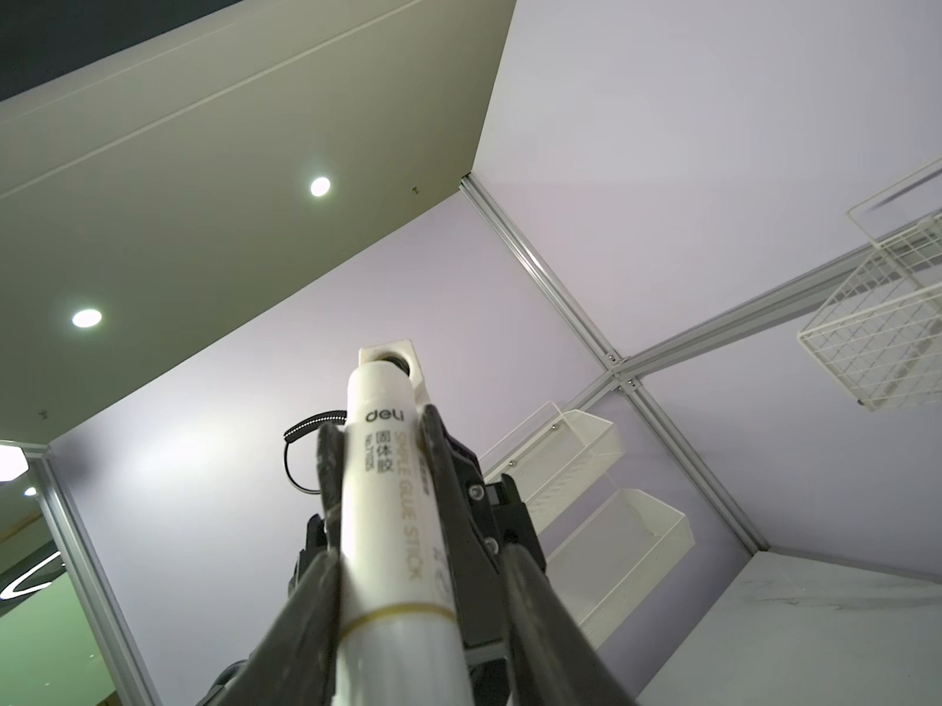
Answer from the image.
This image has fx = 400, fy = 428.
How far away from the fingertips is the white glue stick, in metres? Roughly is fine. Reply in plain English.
0.03 m away.
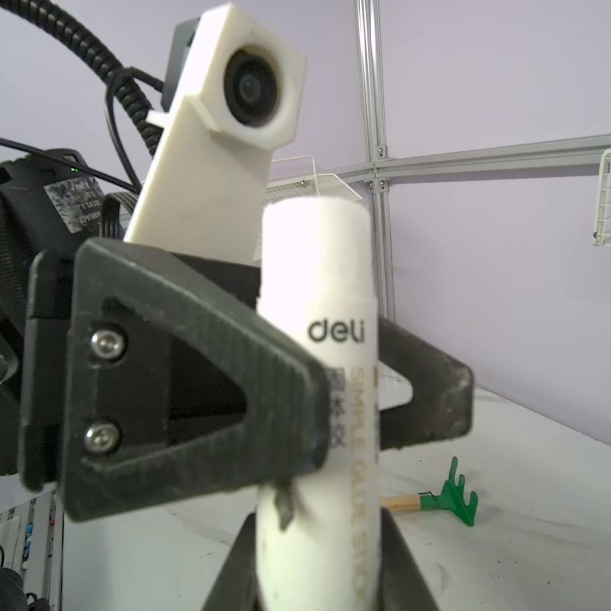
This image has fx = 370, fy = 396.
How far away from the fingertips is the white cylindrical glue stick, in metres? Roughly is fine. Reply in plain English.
0.04 m away.
